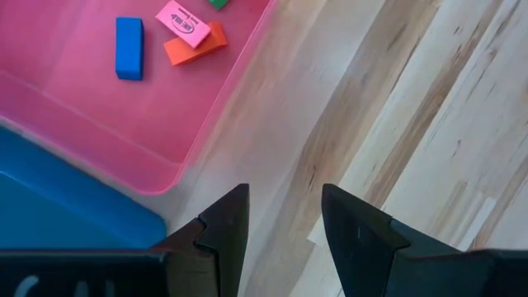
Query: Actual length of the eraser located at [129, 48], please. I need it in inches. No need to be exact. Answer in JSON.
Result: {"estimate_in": 2}
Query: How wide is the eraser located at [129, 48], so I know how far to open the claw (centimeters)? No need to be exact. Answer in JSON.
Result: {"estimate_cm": 2}
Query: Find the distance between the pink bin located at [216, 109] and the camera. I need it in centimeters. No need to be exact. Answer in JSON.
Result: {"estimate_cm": 23}
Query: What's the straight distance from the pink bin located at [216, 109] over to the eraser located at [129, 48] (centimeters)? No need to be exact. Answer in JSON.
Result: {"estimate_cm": 9}
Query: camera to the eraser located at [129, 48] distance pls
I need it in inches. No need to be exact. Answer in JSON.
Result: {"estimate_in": 9}
